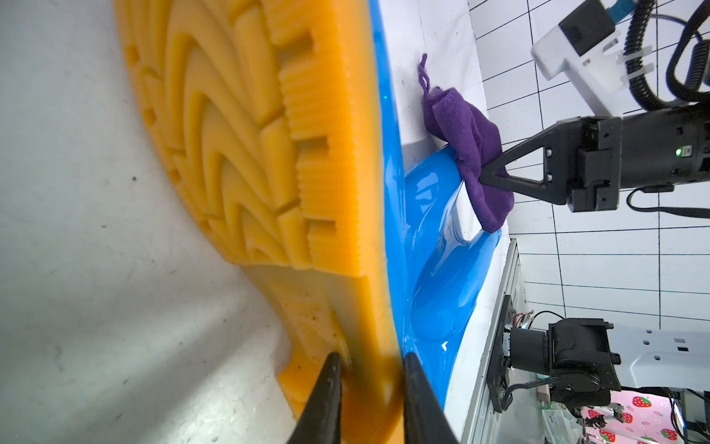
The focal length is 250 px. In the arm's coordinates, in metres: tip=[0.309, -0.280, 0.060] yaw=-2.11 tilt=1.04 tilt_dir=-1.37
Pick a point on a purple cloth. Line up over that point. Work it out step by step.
Purple cloth: pixel (455, 121)
Spot straight below the gripper: (299, 342)
Error right in the image ≈ 0.136 m
Error up in the image ≈ 0.154 m
Image right, in the arm's axes = (cos(yaw), sin(yaw)) = (cos(-2.11), sin(-2.11)) = (-0.513, -0.858)
Image up, in the arm's axes = (-sin(yaw), cos(yaw)) = (0.858, -0.513)
Move = error right × image right + error up × image up = 0.136 × (-0.513, -0.858) + 0.154 × (0.858, -0.513) = (0.062, -0.196) m
Target = tip + move = (0.309, -0.280) + (0.062, -0.196) = (0.371, -0.476) m
Length of the move = √(0.062² + (-0.196)²) = 0.206 m
Lined up already (within 0.02 m)? 0.206 ≥ 0.02, so no
